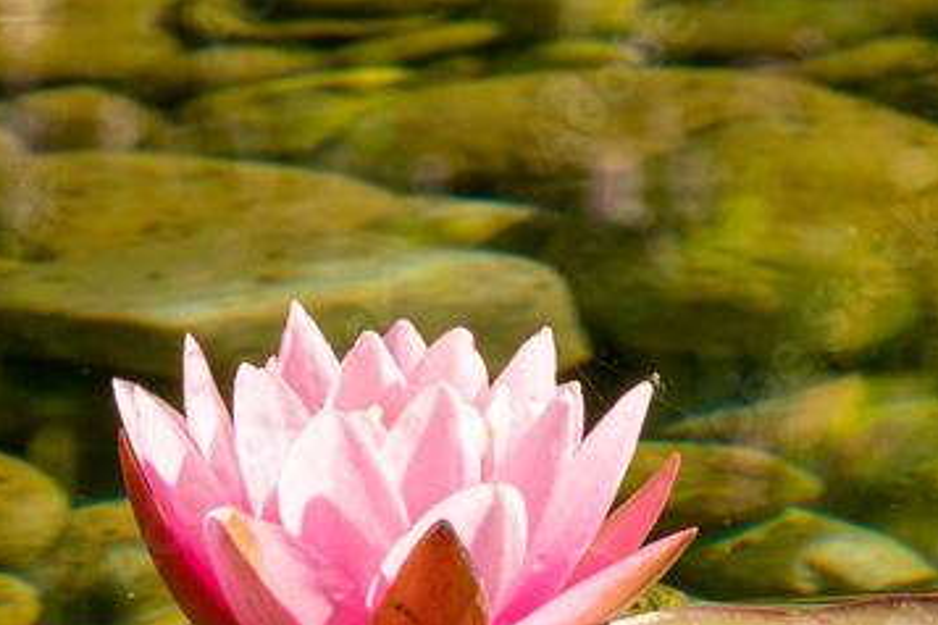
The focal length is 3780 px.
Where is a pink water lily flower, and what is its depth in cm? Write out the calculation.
Pixel: (392, 500)
Endpoints: (130, 484), (692, 531)
Size in pixels = sqrt((692 - 130)^2 + (531 - 484)^2) = 564 px
Physical size ≈ 12.0 cm
Depth = focal length * physical size / size in pixels = 3780 * 12.0 / 564 = 80.4 cm
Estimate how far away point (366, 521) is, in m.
0.793
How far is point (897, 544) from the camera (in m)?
0.910
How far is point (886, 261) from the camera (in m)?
1.080
